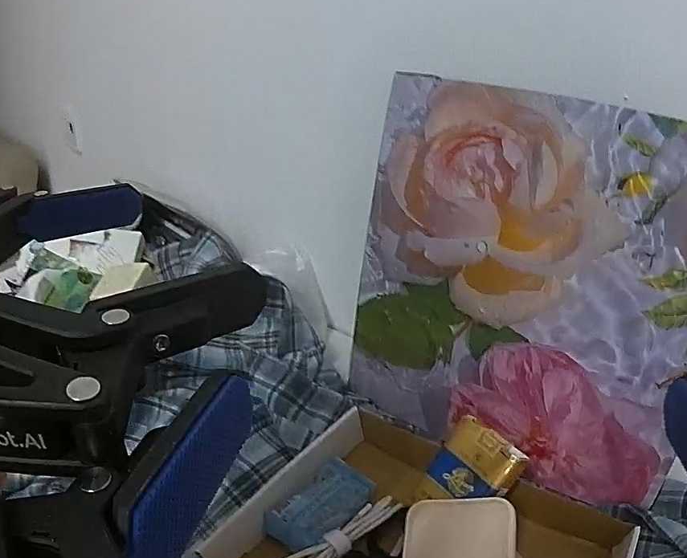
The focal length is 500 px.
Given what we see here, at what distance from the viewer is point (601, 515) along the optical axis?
0.278 meters

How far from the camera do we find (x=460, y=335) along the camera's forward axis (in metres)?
0.379

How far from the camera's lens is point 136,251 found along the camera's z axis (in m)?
0.572

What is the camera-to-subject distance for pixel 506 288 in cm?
34.5

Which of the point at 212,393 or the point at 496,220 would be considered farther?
the point at 496,220

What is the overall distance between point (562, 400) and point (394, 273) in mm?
171

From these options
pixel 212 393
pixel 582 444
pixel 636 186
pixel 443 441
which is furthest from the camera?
pixel 443 441

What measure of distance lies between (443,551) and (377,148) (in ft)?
1.083

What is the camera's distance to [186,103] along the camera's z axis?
0.604 metres

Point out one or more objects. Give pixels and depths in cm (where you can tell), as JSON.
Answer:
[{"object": "blue tissue pack", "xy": [315, 507], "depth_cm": 32.3}, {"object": "rose-print board", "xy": [560, 291], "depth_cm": 31.7}, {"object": "white cable", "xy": [335, 547]}, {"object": "yellow pack", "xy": [475, 466], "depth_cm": 31.2}]

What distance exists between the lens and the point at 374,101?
1.353 ft

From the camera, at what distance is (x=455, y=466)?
0.321 metres

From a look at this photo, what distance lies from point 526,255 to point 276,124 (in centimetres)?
30.6

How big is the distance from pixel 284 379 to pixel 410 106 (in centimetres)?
25.5

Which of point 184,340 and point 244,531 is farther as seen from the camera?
point 244,531

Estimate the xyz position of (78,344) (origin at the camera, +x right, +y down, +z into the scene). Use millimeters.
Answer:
(-59, 15, 97)

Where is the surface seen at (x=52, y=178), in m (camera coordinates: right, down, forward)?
(-0.801, -0.239, 1.148)

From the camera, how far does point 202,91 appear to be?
0.573 metres
